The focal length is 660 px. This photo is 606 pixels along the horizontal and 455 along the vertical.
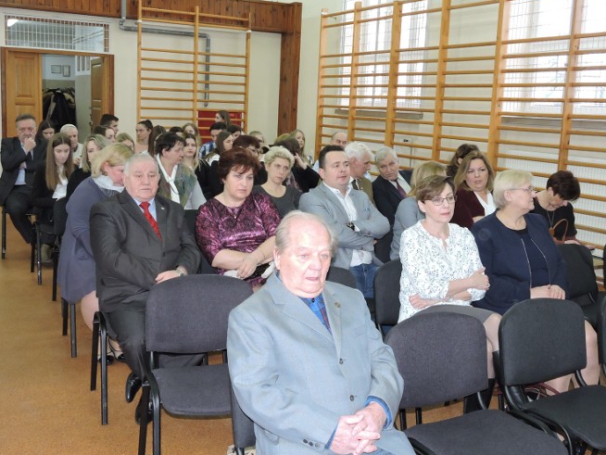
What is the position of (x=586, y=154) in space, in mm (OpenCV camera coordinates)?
(2654, -688, 6211)

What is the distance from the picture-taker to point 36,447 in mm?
2882

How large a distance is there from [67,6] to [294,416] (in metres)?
8.85

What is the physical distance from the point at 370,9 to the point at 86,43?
4159mm

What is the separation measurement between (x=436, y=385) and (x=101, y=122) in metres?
6.46

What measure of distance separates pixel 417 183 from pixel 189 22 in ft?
22.6

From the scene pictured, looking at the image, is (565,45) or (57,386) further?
(565,45)

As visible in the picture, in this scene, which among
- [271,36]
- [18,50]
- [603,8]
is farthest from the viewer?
[271,36]

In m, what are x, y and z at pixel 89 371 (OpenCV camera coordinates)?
(-1.23, 0.82, 3.77)

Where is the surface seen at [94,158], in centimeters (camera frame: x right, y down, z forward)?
(-130, -43, 409)

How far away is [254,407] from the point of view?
1.87 m

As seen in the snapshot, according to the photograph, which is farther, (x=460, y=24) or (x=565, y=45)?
(x=460, y=24)

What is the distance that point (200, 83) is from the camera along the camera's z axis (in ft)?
34.1

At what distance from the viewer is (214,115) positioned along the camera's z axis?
10495 millimetres

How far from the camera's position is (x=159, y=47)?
10036 millimetres

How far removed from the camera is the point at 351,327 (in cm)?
208

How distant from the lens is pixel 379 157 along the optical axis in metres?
5.05

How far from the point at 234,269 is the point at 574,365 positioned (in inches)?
66.9

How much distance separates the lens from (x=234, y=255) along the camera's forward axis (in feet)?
11.4

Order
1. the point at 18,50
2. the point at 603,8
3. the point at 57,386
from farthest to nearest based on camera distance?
the point at 18,50, the point at 603,8, the point at 57,386

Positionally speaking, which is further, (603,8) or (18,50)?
(18,50)

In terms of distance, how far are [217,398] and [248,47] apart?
28.4 ft

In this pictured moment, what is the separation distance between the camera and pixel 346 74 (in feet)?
31.1
